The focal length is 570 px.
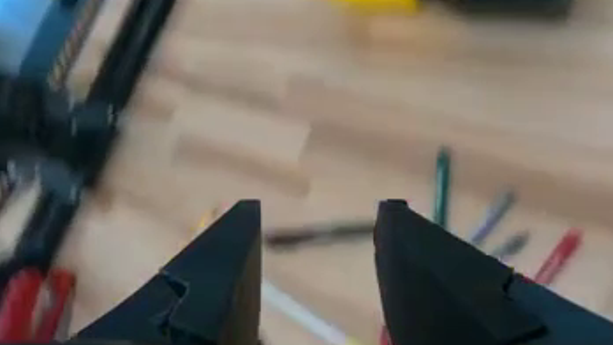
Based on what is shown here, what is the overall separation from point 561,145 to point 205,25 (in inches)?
17.60

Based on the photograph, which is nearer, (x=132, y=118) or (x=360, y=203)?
(x=360, y=203)

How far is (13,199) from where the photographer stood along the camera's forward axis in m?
0.81

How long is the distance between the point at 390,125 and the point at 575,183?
0.501 feet

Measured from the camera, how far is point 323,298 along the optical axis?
472mm

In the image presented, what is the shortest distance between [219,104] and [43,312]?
313 millimetres

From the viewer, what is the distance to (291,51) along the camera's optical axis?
1.928ft

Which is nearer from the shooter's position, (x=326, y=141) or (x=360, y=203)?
(x=360, y=203)

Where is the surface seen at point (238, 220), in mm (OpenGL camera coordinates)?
(-11, -8, -95)

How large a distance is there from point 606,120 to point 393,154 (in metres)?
0.16

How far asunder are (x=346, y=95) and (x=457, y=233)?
16.8 cm

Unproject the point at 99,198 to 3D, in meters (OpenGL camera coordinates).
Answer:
(-0.257, -0.031, -0.697)

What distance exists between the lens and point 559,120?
1.341ft

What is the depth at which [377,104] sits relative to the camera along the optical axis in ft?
1.65

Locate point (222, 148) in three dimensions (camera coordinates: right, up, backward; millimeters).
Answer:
(-89, 26, -599)

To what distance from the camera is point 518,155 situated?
0.42 metres

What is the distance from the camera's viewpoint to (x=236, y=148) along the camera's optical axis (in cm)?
58.6

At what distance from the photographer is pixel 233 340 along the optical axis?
0.07m

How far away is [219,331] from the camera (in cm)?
6.2

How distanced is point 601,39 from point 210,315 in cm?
42.3

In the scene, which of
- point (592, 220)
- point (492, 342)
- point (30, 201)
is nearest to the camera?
point (492, 342)

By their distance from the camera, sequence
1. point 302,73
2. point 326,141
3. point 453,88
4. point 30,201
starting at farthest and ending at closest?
point 30,201, point 302,73, point 326,141, point 453,88

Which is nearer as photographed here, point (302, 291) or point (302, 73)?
point (302, 291)
